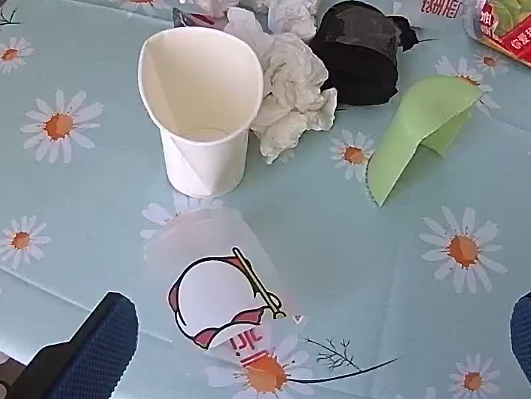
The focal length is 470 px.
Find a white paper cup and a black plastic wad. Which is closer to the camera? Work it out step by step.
White paper cup: at (203, 114), depth ≈ 27.4 cm
Black plastic wad: at (361, 46), depth ≈ 31.8 cm
Comparison: 27.4 < 31.8
Answer: white paper cup
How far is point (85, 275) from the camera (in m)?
0.252
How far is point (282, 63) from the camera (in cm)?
30.1
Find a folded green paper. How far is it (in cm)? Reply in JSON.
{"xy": [422, 129], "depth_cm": 25.4}
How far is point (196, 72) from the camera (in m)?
0.261
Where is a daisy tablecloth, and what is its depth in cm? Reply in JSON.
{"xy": [83, 174], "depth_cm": 28.5}
